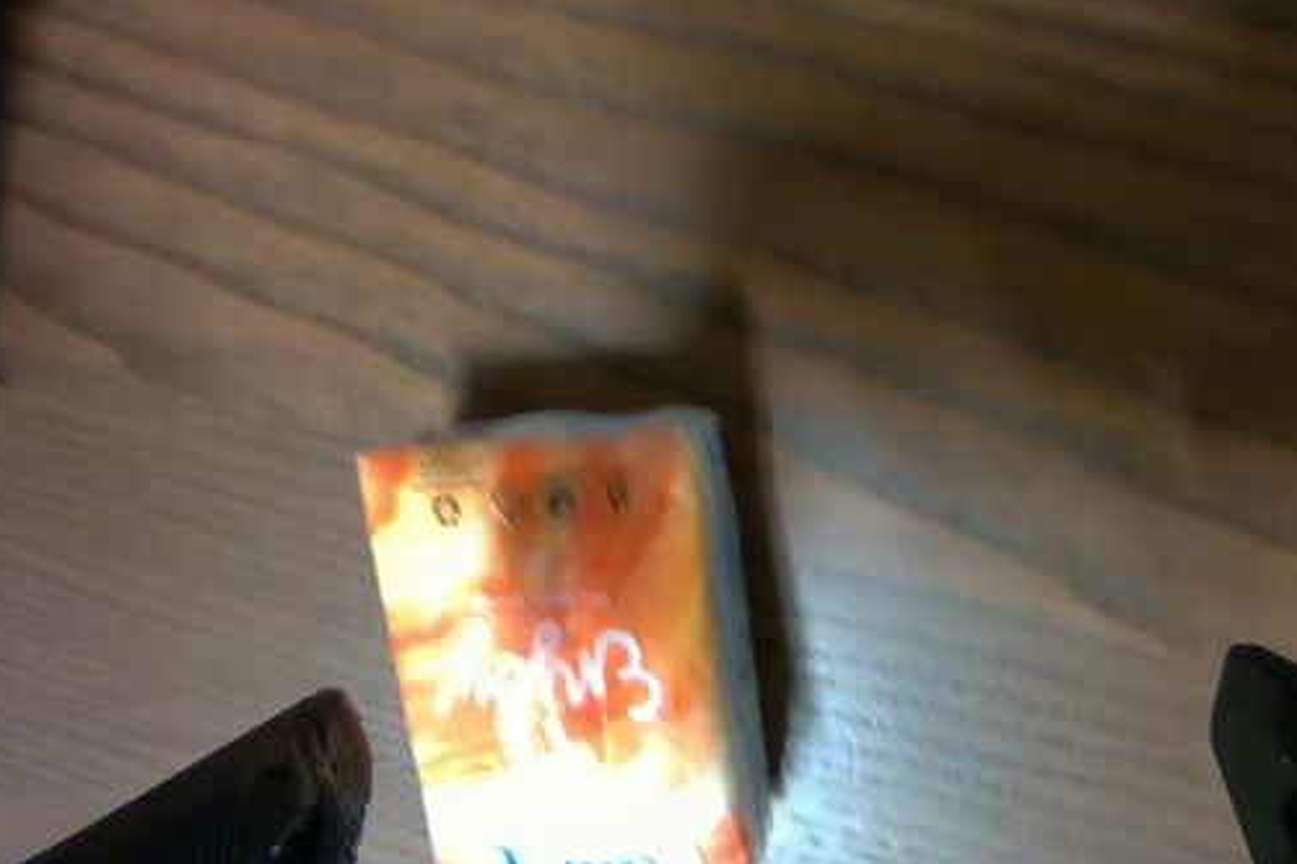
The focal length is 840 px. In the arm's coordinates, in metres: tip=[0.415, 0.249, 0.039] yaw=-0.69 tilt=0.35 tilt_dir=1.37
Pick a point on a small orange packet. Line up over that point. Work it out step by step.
Small orange packet: at (566, 662)
Going straight down, the gripper lands at: (812, 614)
Error right in the image ≈ -0.031 m
Error up in the image ≈ 0.000 m
Image right, in the arm's axes = (cos(yaw), sin(yaw)) = (cos(-0.69), sin(-0.69)) = (0.771, -0.637)
Image up, in the arm's axes = (-sin(yaw), cos(yaw)) = (0.637, 0.771)
Move = error right * image right + error up * image up = -0.031 * (0.771, -0.637) + 0.000 * (0.637, 0.771) = (-0.024, 0.020) m
Goal = tip + move = (0.415, 0.249) + (-0.024, 0.020) = (0.391, 0.269) m
Distance to move = sqrt((-0.024)^2 + 0.020^2) = 0.031 m
Lined up before the move (within 0.02 m)? 0.031 >= 0.02, so no
